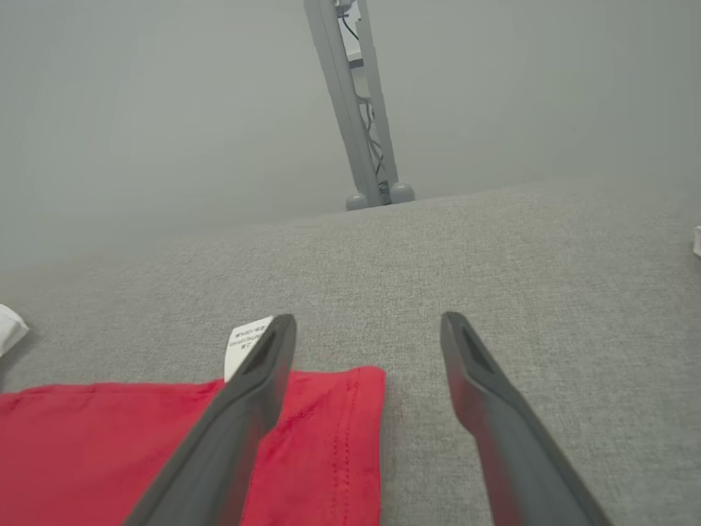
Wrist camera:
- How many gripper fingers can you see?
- I can see two gripper fingers.
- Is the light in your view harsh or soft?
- The light is soft and fairly dim, with no harsh shadows.
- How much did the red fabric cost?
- I can't tell what the red fabric cost from this photo.
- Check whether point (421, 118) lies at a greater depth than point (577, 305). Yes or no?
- Yes
